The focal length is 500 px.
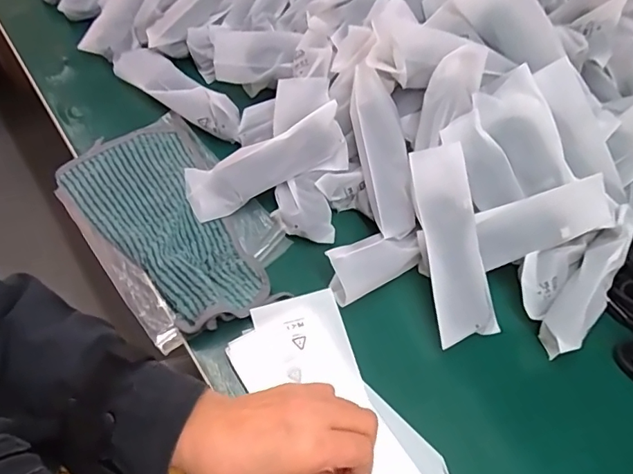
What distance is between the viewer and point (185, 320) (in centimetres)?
38.6

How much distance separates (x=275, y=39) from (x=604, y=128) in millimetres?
307

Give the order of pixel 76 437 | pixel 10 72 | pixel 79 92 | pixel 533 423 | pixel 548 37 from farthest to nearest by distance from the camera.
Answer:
pixel 10 72 > pixel 79 92 > pixel 548 37 > pixel 533 423 > pixel 76 437

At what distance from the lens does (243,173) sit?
1.450 ft

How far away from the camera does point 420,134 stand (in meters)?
0.443

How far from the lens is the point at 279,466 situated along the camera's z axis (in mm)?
281

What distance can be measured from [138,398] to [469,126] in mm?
334

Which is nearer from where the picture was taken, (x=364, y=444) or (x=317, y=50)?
(x=364, y=444)

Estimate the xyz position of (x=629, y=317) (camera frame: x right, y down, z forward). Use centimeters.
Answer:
(26.1, 6.9, 43.6)

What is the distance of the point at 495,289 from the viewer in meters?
0.442

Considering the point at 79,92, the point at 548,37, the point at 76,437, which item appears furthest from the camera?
the point at 79,92

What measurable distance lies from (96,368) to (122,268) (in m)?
0.133

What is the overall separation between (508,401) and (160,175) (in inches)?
14.12

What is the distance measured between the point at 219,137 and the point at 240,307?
18.0 cm

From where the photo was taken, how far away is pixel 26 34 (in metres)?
0.535

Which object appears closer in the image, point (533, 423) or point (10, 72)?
point (533, 423)

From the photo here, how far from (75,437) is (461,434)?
0.283 metres

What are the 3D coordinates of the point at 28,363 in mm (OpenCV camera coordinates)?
(-174, 76, 285)

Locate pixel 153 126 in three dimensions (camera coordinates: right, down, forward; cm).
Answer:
(-16.2, -10.9, 49.1)

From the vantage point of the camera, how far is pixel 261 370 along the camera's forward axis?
0.377m

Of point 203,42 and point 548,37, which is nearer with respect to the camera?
point 548,37

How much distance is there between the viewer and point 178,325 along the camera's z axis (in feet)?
1.267

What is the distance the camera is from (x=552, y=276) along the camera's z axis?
1.413 ft
